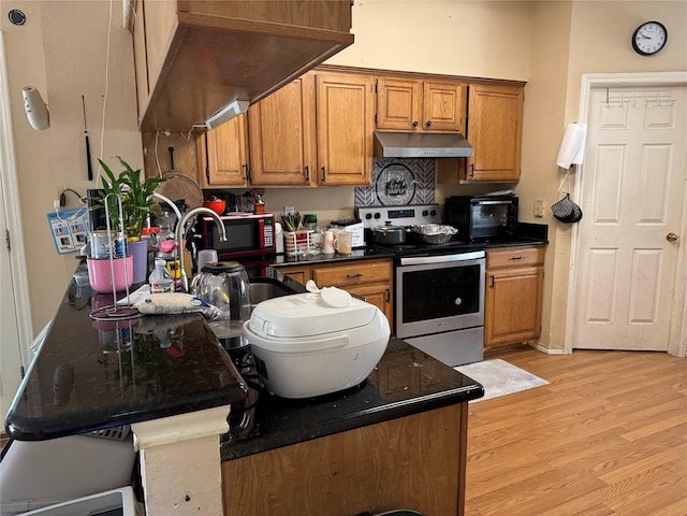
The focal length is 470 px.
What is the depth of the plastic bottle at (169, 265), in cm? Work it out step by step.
Edge pixels: (164, 239), (175, 291)
Physical span ~ 17.0 cm
Span in the image = sqrt((175 - 164)**2 + (291 - 239)**2) = 53 px
Distance = focal length * physical span / span in the image = 470 * 17.0 / 53 = 150.8 cm
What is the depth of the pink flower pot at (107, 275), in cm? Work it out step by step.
Edge pixels: (88, 274), (133, 274)
Physical span ~ 14.0 cm
Span in the image = 133 - 88 = 45 px
Distance = focal length * physical span / span in the image = 470 * 14.0 / 45 = 146.2 cm
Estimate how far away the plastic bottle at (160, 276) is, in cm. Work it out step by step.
Edge pixels: (160, 258), (160, 292)
Physical span ~ 10.0 cm
Span in the image = 292 - 258 = 34 px
Distance = focal length * physical span / span in the image = 470 * 10.0 / 34 = 138.2 cm
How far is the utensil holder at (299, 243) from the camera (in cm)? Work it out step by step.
Edge pixels: (284, 241), (311, 241)
Physical span ~ 19.5 cm
Span in the image = 311 - 284 = 27 px
Distance = focal length * physical span / span in the image = 470 * 19.5 / 27 = 339.4 cm
